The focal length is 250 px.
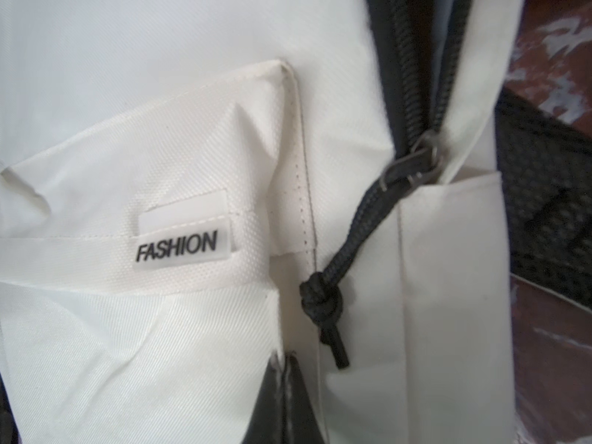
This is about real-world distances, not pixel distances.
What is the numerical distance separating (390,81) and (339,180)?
31 millimetres

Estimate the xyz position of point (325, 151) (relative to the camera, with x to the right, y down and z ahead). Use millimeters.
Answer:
(10, -23, 89)

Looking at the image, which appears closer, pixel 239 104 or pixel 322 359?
pixel 239 104

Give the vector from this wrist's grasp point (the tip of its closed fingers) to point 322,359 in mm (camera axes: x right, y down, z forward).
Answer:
(17, 5, 15)

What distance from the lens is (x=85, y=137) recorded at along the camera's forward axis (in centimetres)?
11.8

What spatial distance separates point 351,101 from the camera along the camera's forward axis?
82 millimetres

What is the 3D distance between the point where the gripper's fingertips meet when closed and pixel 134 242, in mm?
79

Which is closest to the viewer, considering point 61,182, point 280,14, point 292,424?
point 292,424

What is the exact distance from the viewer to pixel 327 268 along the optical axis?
0.100 meters

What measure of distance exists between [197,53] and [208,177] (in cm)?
4.7

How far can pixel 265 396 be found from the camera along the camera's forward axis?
7.1cm

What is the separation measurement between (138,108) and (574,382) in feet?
0.735

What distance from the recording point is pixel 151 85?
0.104 meters

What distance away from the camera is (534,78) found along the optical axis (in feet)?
0.435

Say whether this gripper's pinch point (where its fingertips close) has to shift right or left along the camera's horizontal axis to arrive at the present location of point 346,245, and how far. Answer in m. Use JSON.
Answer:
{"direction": "right", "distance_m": 0.024}

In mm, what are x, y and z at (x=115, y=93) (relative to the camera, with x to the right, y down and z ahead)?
(-83, -55, 110)

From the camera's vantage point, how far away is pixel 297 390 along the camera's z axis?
0.242 ft

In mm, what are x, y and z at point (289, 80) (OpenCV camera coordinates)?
(-3, -45, 85)

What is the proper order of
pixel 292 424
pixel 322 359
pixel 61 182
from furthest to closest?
pixel 61 182
pixel 322 359
pixel 292 424

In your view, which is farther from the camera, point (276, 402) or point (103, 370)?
point (103, 370)

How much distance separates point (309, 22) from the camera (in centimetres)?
8.3

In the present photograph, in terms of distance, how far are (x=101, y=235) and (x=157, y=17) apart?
93 mm

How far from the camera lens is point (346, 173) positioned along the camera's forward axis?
8.8 cm

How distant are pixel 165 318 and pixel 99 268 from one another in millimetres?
37

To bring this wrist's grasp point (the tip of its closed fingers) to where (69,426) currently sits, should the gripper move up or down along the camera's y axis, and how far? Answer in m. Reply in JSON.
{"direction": "down", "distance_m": 0.060}

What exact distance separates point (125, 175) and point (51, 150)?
6.5 cm

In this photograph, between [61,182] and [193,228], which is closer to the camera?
[193,228]
